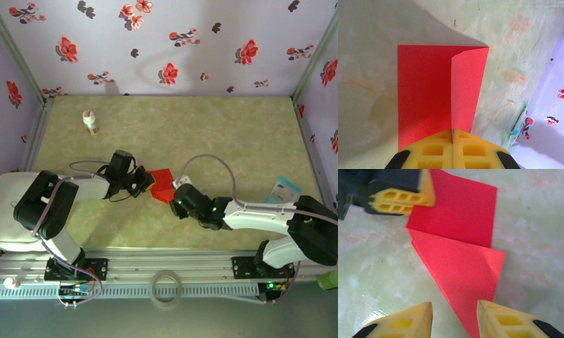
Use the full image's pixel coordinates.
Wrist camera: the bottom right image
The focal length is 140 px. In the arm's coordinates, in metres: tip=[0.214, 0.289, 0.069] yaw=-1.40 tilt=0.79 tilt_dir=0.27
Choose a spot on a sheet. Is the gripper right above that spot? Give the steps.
Sheet: at (458, 218)
Where the gripper would land: (459, 306)
Error right in the picture ~ 0.004 m
Error up in the picture ~ 0.098 m
Picture right, in the arm's axes = (cos(yaw), sin(yaw)) = (cos(-1.40), sin(-1.40)) = (0.170, -0.985)
Picture up, in the arm's axes = (-sin(yaw), cos(yaw)) = (0.985, 0.170)
Move = error right * picture right + error up * picture up = 0.004 * (0.170, -0.985) + 0.098 * (0.985, 0.170) = (0.097, 0.013) m
Target = tip + move = (0.214, 0.289) + (0.097, 0.013) = (0.311, 0.302) m
Distance to move = sqrt(0.097**2 + 0.013**2) = 0.098 m
Lined up (within 0.02 m)? 0.098 >= 0.02, so no
